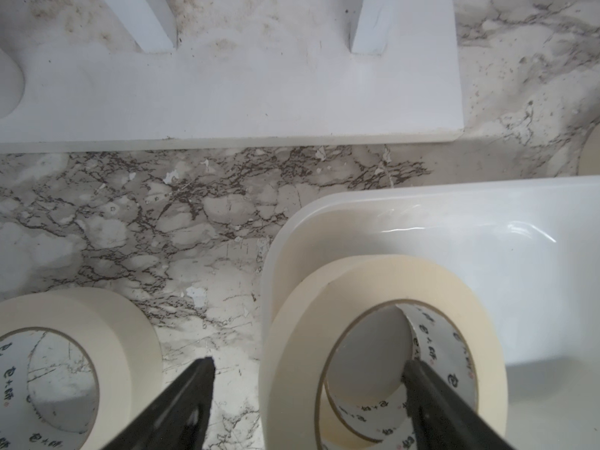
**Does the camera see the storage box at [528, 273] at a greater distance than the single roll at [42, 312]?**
yes

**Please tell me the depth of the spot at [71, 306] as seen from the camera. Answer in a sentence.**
By my estimate, the spot at [71, 306] is 0.161 m from the camera.

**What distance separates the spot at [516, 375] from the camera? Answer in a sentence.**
From the viewpoint of this photo, the spot at [516, 375] is 0.189 m away.

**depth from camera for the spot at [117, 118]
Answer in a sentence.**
The estimated depth of the spot at [117, 118] from the camera is 0.192 m.

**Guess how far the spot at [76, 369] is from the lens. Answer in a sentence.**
The spot at [76, 369] appears at a camera distance of 0.191 m.

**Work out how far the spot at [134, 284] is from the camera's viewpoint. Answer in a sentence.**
In camera coordinates, the spot at [134, 284] has a depth of 0.196 m.

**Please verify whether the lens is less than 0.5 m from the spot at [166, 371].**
yes

